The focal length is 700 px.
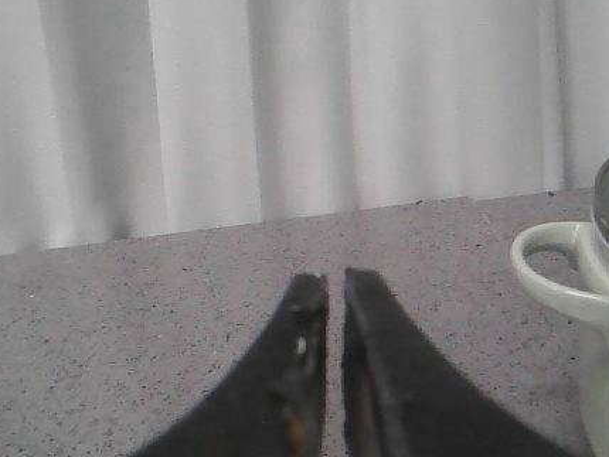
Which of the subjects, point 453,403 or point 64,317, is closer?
point 453,403

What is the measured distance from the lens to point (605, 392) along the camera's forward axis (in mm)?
303

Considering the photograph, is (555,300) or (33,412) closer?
(555,300)

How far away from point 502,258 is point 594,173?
0.191 metres

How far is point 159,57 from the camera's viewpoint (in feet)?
2.023

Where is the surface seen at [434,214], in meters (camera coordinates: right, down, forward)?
(0.123, -0.013, 0.660)

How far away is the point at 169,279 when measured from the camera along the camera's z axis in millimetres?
603

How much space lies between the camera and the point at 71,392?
47.6 centimetres

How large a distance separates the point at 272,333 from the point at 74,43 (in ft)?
1.905

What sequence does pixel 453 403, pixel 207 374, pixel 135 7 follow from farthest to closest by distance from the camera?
pixel 135 7 > pixel 207 374 > pixel 453 403

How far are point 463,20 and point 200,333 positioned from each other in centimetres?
34.9

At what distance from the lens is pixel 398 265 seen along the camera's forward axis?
57.7 centimetres

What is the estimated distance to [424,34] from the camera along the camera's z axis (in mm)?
617

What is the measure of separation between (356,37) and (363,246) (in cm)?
19.3

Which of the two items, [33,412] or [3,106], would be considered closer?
[33,412]

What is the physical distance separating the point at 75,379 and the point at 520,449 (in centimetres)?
46.4

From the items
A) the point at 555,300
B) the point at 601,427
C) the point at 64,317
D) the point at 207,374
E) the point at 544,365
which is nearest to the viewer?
the point at 555,300

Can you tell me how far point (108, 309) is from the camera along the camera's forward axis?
0.570 m

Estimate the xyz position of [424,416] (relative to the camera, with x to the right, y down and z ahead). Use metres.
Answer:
(0.012, 0.018, 0.070)

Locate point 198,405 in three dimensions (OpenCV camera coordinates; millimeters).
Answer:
(-11, 18, 76)

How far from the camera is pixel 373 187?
68.8 cm

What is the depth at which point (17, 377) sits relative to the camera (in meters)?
0.501

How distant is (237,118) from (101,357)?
246 mm
